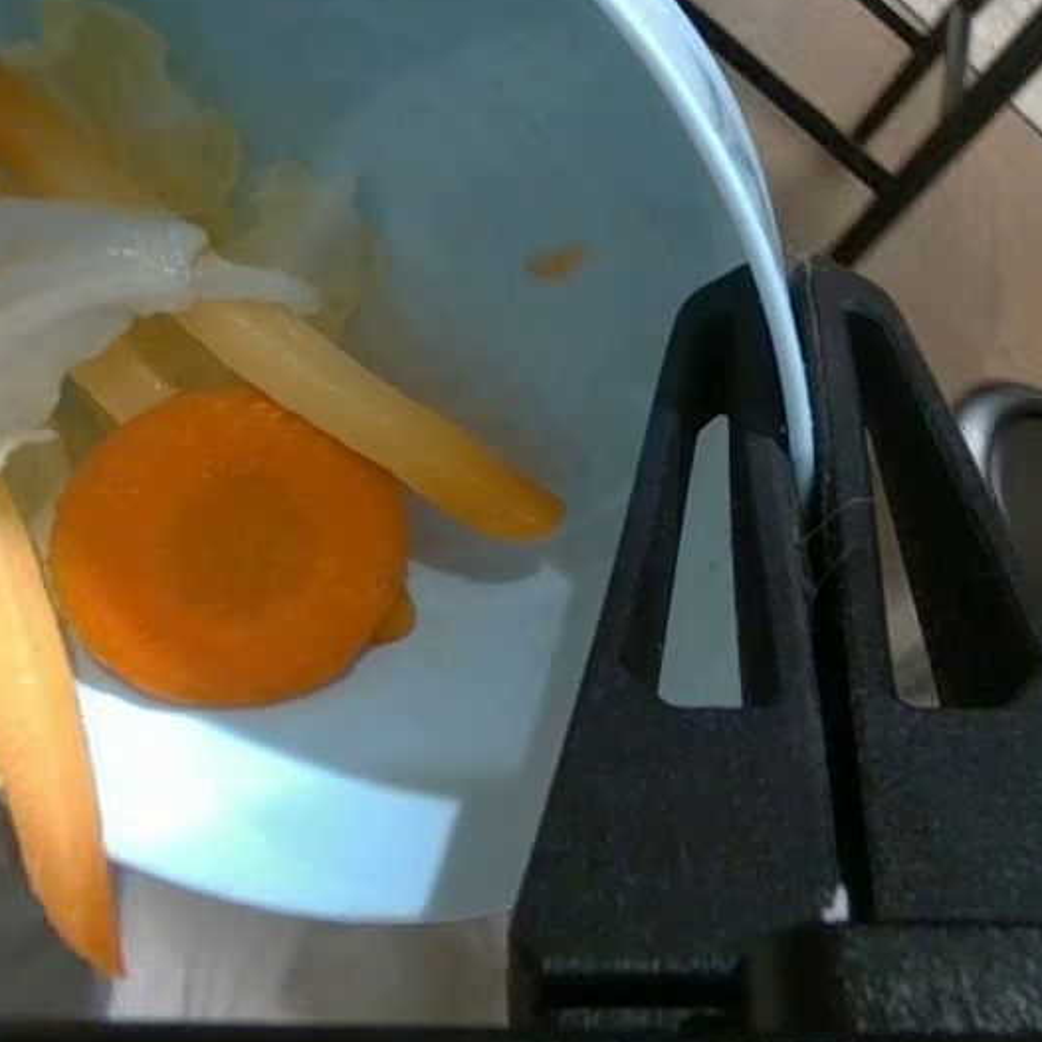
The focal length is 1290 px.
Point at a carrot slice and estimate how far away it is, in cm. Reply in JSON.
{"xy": [224, 521], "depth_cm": 15.3}
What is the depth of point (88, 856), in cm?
14.2
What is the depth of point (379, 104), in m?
0.154
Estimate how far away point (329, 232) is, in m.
0.161
